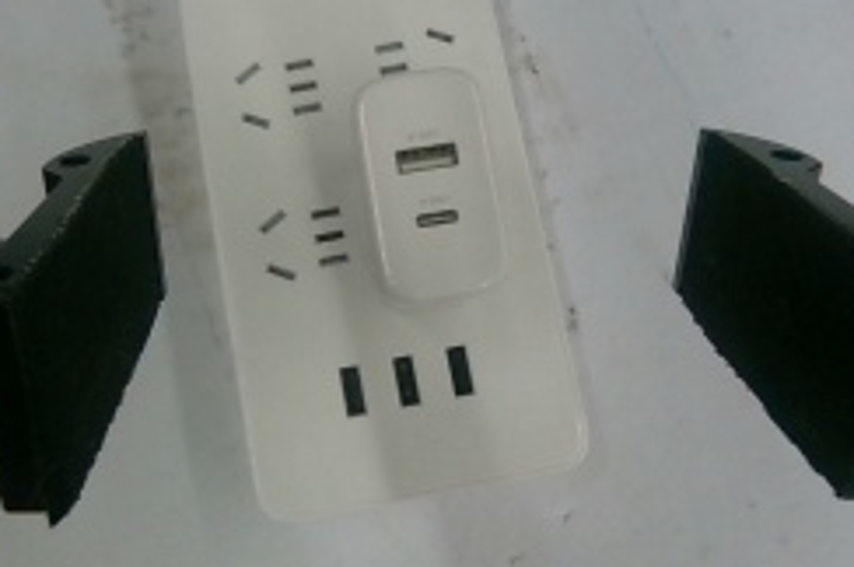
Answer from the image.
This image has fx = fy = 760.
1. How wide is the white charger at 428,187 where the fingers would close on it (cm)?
Somewhere near 2.5 cm.
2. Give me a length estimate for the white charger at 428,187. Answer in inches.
1.8 in.
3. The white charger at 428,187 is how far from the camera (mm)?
It's 154 mm away.
